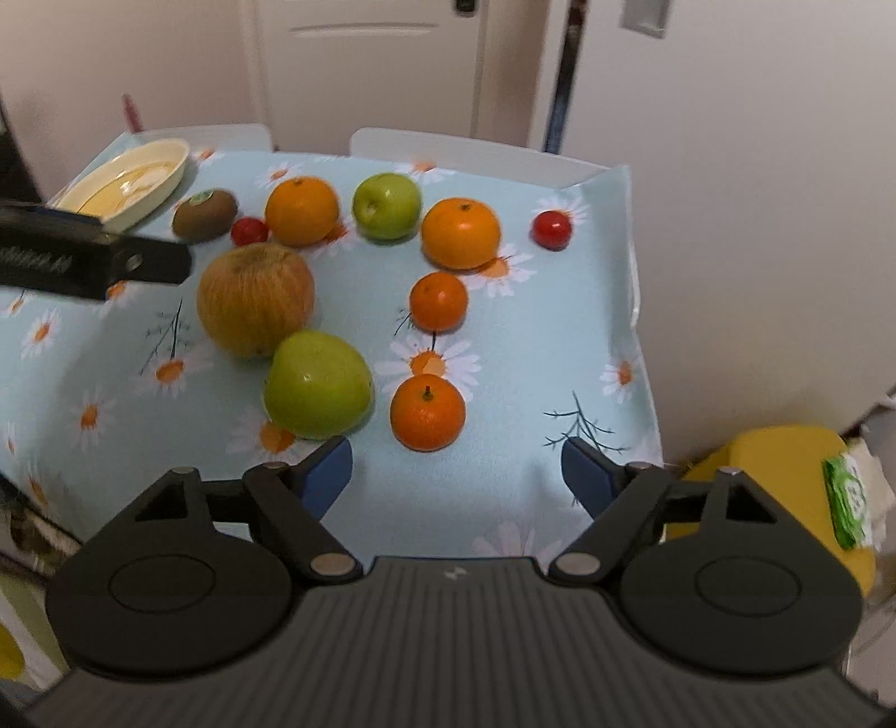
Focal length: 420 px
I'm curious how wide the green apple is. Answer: approx. 5.6 cm
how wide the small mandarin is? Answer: approx. 3.9 cm
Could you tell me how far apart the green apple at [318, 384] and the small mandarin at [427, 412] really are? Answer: approx. 5.4 cm
